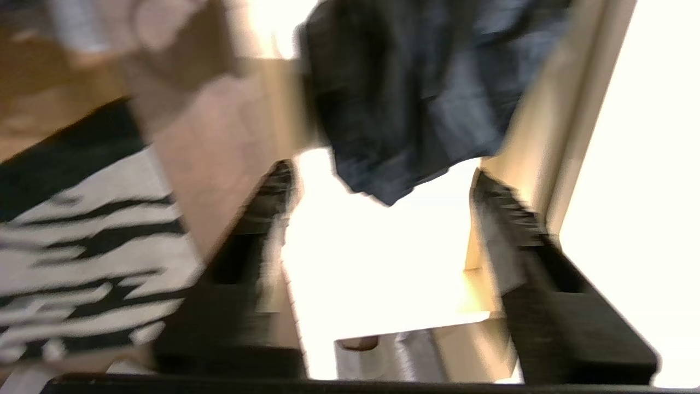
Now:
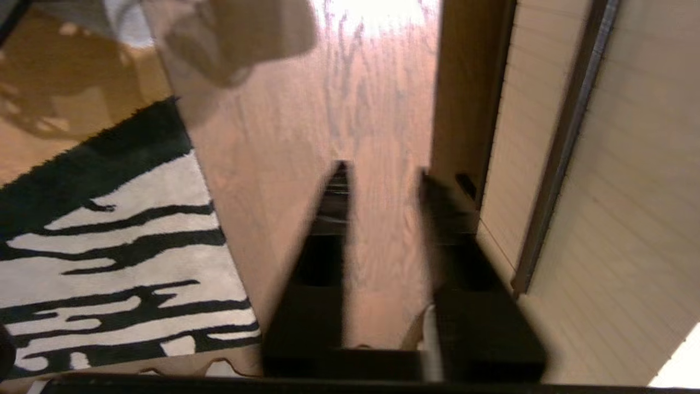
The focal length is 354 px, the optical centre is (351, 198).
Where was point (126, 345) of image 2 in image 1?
[96, 336]
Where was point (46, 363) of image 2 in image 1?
[20, 354]
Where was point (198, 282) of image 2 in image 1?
[164, 271]
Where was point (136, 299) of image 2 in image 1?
[105, 288]
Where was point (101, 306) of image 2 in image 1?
[71, 295]
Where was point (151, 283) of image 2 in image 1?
[119, 271]
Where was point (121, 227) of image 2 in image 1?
[86, 219]
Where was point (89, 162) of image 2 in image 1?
[52, 158]
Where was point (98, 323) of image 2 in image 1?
[68, 313]
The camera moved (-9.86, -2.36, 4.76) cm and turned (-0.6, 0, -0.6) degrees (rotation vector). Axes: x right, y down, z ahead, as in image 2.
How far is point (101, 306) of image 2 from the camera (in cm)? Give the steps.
In image 1: (71, 295)
Lens distortion: small
With the camera's turn undone = (71, 295) rotated by (0.6, 0, 0.6) degrees = (71, 288)
Shift in x = 71 - 101 = -30 px
Pixels from centre = 71 - 351 = -280 px
Depth = (focal length · move right - pixels from centre · move ahead) / shift = (354 · (-9.86) - (-280) · 4.76) / (-30) = (-3490.44 - (-1332.8)) / (-30) = -2157.64 / (-30) = 71.9 cm
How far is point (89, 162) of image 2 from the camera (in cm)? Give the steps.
In image 1: (52, 158)
Lens distortion: small
With the camera's turn undone = (52, 158) rotated by (0.6, 0, 0.6) degrees = (52, 151)
Shift in x = 52 - 89 = -37 px
Pixels from centre = 52 - 351 = -299 px
Depth = (focal length · move right - pixels from centre · move ahead) / shift = (354 · (-9.86) - (-299) · 4.76) / (-37) = (-3490.44 - (-1423.24)) / (-37) = -2067.2 / (-37) = 55.9 cm
